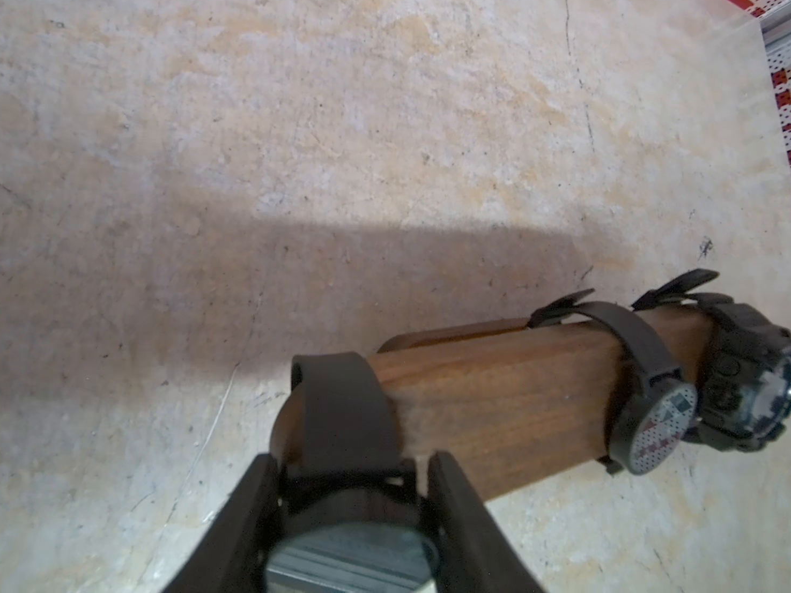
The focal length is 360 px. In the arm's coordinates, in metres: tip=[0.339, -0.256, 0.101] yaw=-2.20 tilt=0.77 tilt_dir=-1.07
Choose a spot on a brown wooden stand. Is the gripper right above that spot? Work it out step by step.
Brown wooden stand: pixel (500, 393)
Spot straight below the gripper: (350, 472)
Offset right in the image ≈ 0.054 m
Offset up in the image ≈ 0.016 m
Image right, in the arm's axes = (cos(yaw), sin(yaw)) = (cos(-2.20), sin(-2.20)) = (-0.589, -0.808)
Image up, in the arm's axes = (-sin(yaw), cos(yaw)) = (0.808, -0.589)
Move = offset right × image right + offset up × image up = 0.054 × (-0.589, -0.808) + 0.016 × (0.808, -0.589) = (-0.019, -0.053) m
Goal = tip + move = (0.339, -0.256) + (-0.019, -0.053) = (0.320, -0.309) m
Length of the move = √((-0.019)² + (-0.053)²) = 0.056 m
Lined up (within 0.02 m)? 0.056 ≥ 0.02, so no
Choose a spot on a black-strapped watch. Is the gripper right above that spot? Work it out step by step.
Black-strapped watch: pixel (754, 363)
Spot straight below the gripper: (350, 472)
Offset right in the image ≈ 0.182 m
Offset up in the image ≈ 0.024 m
Image right, in the arm's axes = (cos(yaw), sin(yaw)) = (cos(-2.20), sin(-2.20)) = (-0.589, -0.808)
Image up, in the arm's axes = (-sin(yaw), cos(yaw)) = (0.808, -0.589)
Move = offset right × image right + offset up × image up = 0.182 × (-0.589, -0.808) + 0.024 × (0.808, -0.589) = (-0.088, -0.161) m
Goal = tip + move = (0.339, -0.256) + (-0.088, -0.161) = (0.251, -0.417) m
Length of the move = √((-0.088)² + (-0.161)²) = 0.183 m
Lined up (within 0.02 m)? 0.183 ≥ 0.02, so no
